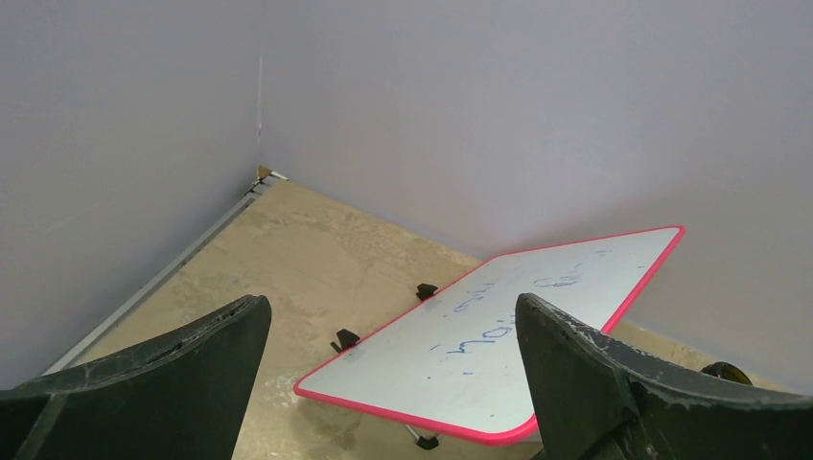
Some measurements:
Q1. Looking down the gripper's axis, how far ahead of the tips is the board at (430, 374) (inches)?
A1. Roughly 2.6 inches

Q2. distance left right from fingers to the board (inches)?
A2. Right by 0.9 inches

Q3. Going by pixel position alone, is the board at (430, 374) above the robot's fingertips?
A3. No

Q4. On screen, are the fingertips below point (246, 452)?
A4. No

